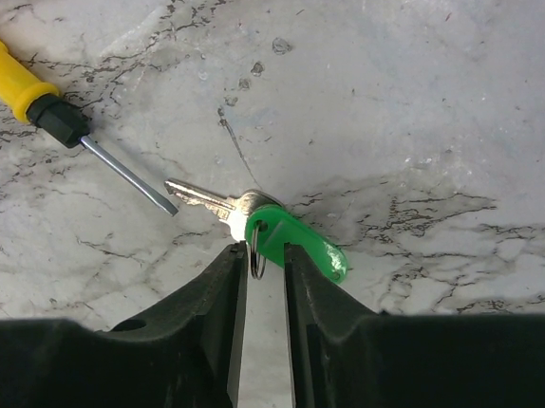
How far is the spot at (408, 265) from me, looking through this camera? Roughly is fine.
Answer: Looks like 16cm.
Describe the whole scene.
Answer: A dark gripper reaches in from the bottom of the photo over a pale, marble-patterned surface. Near its jaws is a metal key on a ring with a green tag. A screwdriver with a yellow and black handle lies to the left, partly out of view.
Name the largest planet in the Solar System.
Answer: Jupiter is the largest planet in the Solar System.
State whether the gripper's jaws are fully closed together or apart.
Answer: Apart, with a gap between them.
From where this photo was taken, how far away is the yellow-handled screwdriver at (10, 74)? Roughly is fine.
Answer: The yellow-handled screwdriver at (10, 74) sits about 14cm away.
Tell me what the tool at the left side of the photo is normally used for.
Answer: Turning screws.
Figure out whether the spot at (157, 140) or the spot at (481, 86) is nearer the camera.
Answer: Going with the spot at (481, 86).
